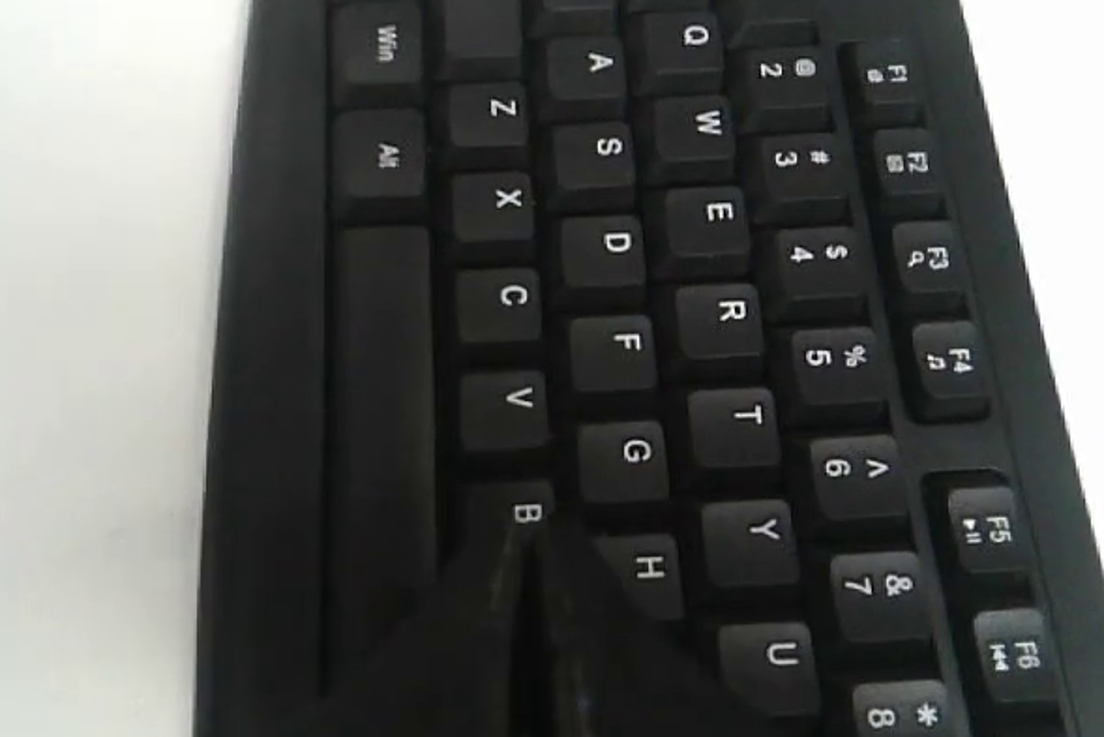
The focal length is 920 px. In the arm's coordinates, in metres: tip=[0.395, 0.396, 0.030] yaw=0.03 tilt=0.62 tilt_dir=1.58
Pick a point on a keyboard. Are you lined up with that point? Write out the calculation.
Keyboard: pixel (668, 295)
Where the gripper would land if lowered vertically: (519, 629)
Offset right in the image ≈ 0.025 m
Offset up in the image ≈ 0.056 m
Image right, in the arm's axes = (cos(yaw), sin(yaw)) = (cos(0.03), sin(0.03)) = (1.000, 0.030)
Image up, in the arm's axes = (-sin(yaw), cos(yaw)) = (-0.030, 1.000)
Move = offset right · image right + offset up · image up = 0.025 · (1.000, 0.030) + 0.056 · (-0.030, 1.000) = (0.023, 0.057) m
Goal = tip + move = (0.395, 0.396) + (0.023, 0.057) = (0.418, 0.453) m
Distance to move = √(0.023² + 0.057²) = 0.061 m
Lined up (within 0.02 m)? 0.061 ≥ 0.02, so no
